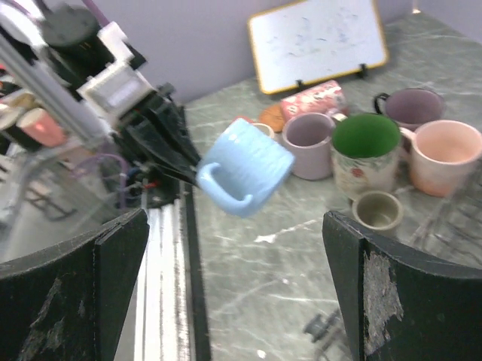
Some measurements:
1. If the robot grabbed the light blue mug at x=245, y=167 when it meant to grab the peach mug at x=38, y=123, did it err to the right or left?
right
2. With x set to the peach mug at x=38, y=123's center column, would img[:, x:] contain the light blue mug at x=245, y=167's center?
yes
